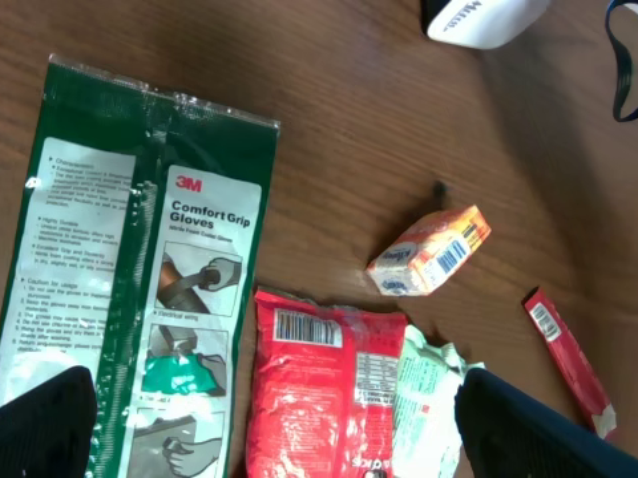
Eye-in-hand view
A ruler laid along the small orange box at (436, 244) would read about 8.7 centimeters.
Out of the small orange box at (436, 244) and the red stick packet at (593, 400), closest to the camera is the small orange box.
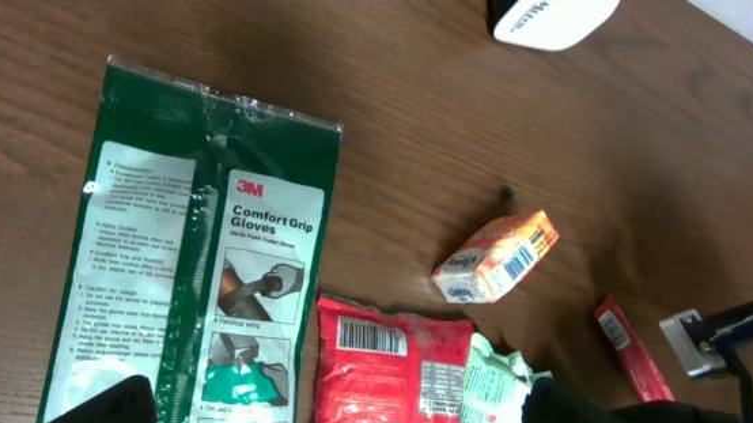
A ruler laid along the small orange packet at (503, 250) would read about 8.7 centimeters.
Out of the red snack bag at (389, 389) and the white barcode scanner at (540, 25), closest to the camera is the red snack bag.
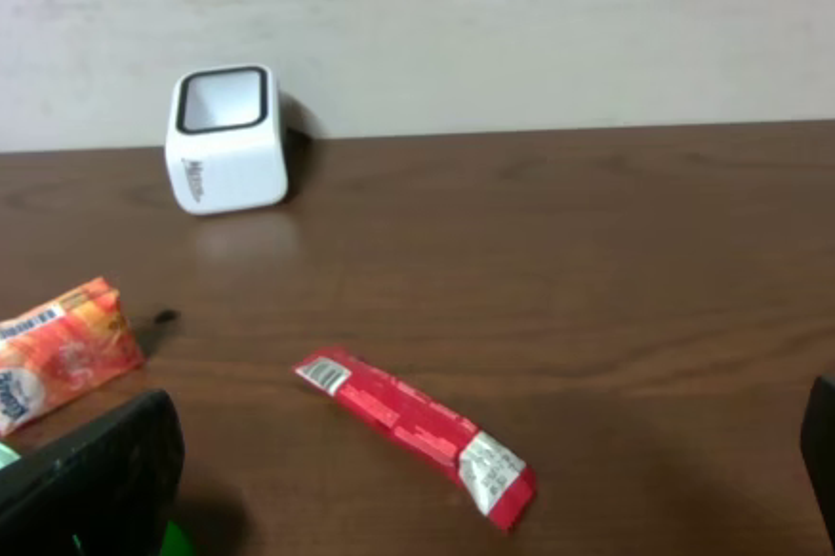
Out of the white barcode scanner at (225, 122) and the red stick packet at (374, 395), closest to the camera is the red stick packet.
